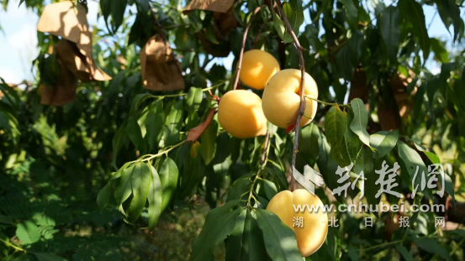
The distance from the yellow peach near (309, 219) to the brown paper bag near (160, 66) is 583 millimeters.
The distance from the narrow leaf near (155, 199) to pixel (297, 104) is 245 millimeters.
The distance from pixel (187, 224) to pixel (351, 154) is 717 millimeters.
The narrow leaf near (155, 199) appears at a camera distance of 1017 millimeters.
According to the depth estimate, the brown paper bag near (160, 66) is 1375 millimeters from the camera.
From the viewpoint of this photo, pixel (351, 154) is 922 millimeters away.
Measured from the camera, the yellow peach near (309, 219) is 893 millimeters away.
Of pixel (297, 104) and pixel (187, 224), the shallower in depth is pixel (297, 104).
